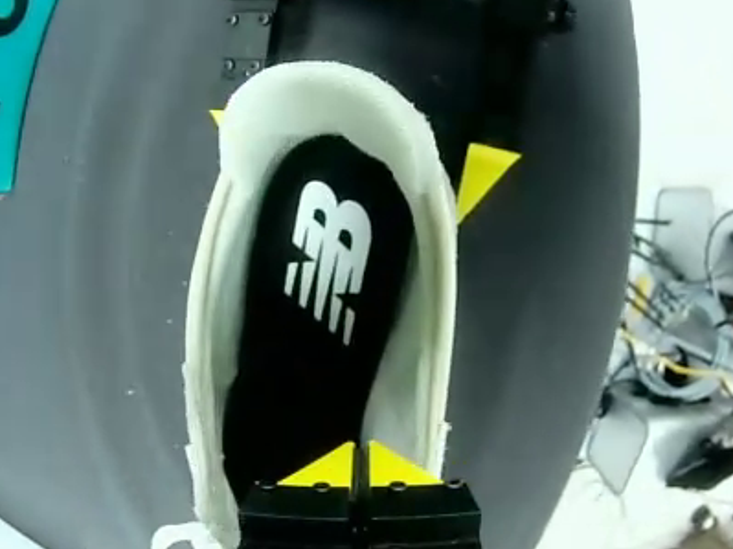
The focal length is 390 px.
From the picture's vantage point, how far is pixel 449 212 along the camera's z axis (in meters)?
0.093

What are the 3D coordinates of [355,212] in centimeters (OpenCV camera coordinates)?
(-0.4, -2.3, 14.4)

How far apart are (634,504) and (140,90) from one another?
67.93 inches

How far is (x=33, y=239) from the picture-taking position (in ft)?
0.625

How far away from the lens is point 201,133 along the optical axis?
0.588 ft

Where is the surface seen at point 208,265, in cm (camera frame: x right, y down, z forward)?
(-4.9, -0.3, 11.4)

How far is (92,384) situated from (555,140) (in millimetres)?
313

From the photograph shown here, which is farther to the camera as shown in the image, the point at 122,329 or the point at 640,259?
the point at 640,259

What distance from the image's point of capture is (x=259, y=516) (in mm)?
70

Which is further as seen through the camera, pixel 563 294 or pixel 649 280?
pixel 649 280

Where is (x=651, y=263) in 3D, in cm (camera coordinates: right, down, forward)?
(69.9, -3.8, 76.9)

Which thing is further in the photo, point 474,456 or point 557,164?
point 474,456

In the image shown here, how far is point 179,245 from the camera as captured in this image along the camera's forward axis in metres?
0.188

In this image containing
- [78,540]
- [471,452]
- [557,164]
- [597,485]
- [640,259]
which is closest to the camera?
[557,164]

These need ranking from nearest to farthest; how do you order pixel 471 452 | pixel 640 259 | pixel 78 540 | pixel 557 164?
pixel 557 164, pixel 471 452, pixel 78 540, pixel 640 259

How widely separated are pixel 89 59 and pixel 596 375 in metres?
0.368

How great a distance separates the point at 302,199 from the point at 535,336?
13.7 cm

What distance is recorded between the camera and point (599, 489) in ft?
3.357

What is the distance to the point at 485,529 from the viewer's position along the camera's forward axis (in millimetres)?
211

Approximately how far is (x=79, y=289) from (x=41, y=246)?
0.155ft

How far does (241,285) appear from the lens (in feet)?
0.444

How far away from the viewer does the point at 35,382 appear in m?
0.207

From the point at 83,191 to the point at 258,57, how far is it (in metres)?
0.140
